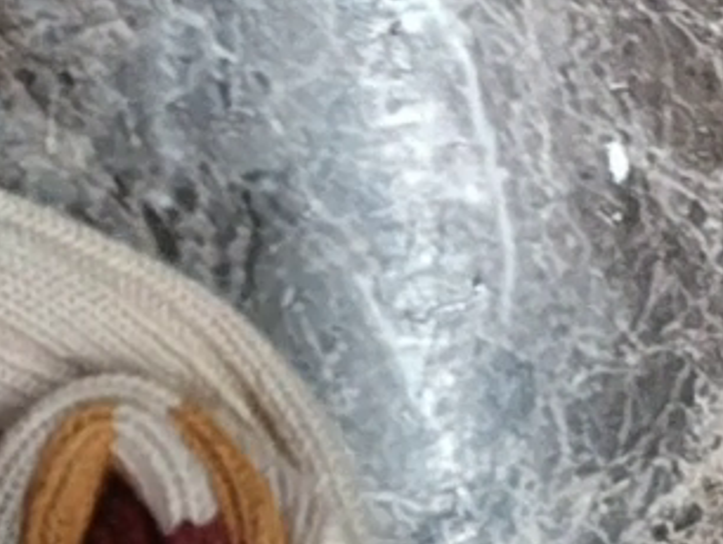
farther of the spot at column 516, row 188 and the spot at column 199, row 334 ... spot at column 516, row 188
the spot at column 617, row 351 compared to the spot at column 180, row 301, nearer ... spot at column 180, row 301
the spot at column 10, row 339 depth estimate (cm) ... 7.0
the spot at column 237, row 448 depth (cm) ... 6.8
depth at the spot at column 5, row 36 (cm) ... 8.0
